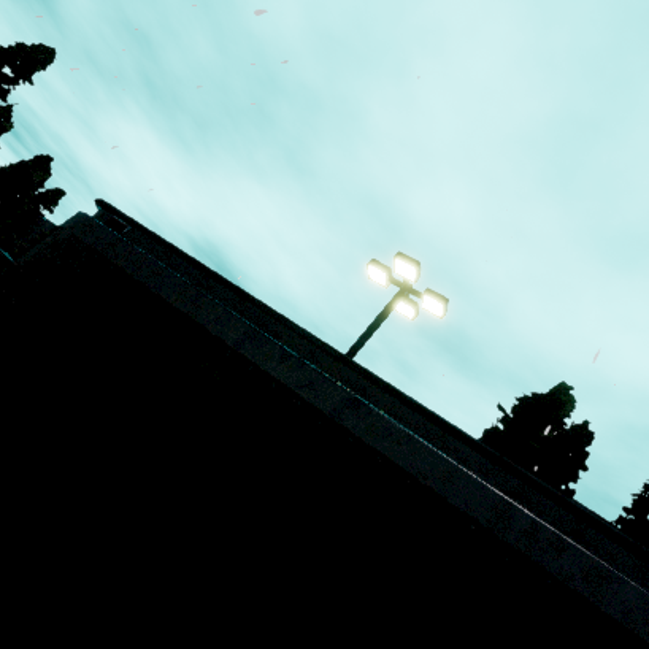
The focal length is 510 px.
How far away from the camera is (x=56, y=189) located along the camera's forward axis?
227 feet

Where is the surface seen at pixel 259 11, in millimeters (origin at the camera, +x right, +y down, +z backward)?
(-349, -1707, -2762)

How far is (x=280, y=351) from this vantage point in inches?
70.0

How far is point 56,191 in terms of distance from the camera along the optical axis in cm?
6919

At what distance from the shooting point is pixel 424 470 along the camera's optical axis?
1500mm

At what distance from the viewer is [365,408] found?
163 cm

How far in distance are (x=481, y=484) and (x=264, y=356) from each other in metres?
0.82

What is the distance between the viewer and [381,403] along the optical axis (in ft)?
5.50

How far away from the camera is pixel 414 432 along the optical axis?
63.4 inches

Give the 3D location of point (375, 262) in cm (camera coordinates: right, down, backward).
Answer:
(141, -167, -1369)

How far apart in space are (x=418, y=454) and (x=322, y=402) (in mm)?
345

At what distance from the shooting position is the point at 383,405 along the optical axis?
1.67 meters

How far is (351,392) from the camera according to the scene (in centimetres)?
167

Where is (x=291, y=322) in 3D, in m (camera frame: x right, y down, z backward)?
(-0.11, 0.00, -1.84)
